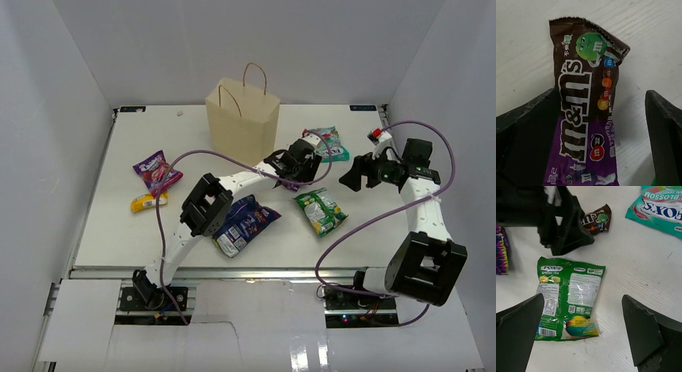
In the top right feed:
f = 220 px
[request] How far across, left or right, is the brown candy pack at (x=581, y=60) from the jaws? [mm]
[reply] For the brown candy pack at (x=581, y=60): 14 millimeters to the left.
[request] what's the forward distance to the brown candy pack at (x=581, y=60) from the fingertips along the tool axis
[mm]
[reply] The brown candy pack at (x=581, y=60) is 17 millimeters ahead.
